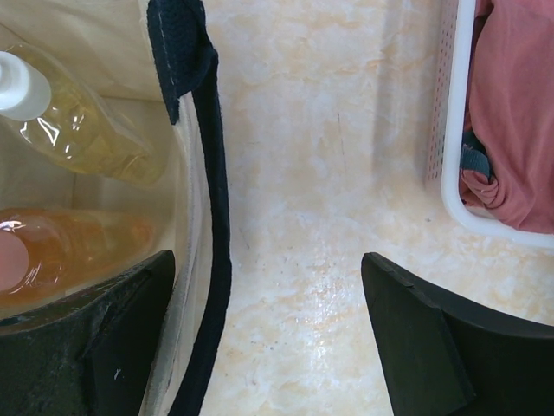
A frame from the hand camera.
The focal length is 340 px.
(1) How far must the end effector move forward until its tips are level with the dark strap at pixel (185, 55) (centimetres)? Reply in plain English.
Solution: The remaining forward travel before the fingers are even with the dark strap at pixel (185, 55) is 2.8 centimetres.
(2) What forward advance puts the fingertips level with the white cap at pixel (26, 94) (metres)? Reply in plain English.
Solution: The approach-axis offset between the TCP and the white cap at pixel (26, 94) is 0.074 metres.
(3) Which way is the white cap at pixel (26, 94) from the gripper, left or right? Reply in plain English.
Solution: With the gripper as reference, the white cap at pixel (26, 94) sits to the left.
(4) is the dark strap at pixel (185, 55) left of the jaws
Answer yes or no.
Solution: yes
